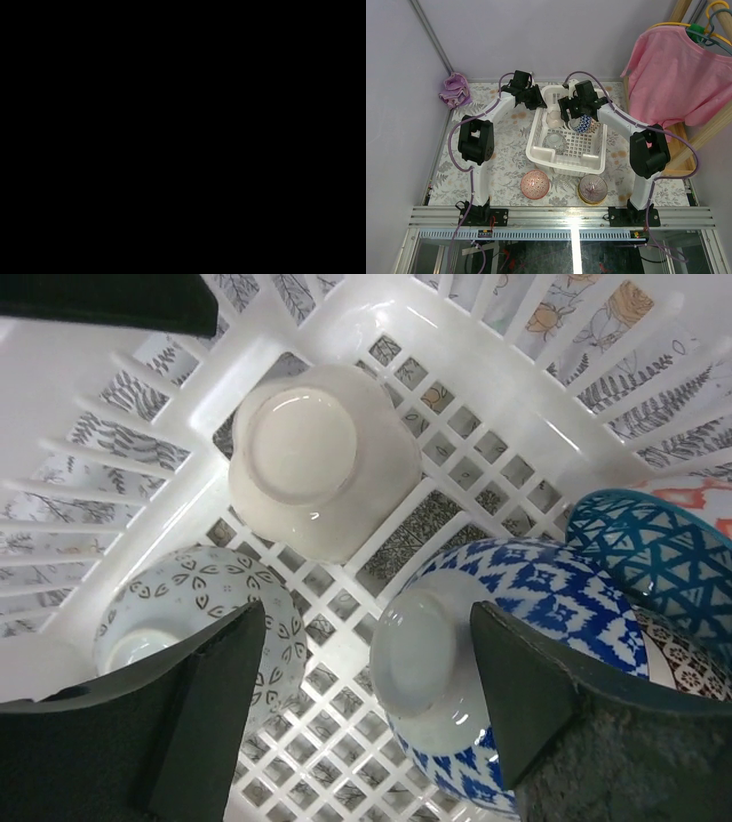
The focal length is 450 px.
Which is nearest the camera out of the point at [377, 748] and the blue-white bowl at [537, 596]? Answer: blue-white bowl at [537, 596]
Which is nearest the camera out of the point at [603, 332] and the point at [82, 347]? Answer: point at [82, 347]
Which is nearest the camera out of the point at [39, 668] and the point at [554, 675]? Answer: point at [554, 675]
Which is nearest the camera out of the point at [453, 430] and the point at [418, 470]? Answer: point at [418, 470]
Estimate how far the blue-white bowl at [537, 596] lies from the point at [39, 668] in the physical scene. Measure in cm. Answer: 24.3
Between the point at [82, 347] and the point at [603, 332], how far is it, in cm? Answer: 25.3
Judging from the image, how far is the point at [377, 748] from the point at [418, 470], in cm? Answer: 15.9
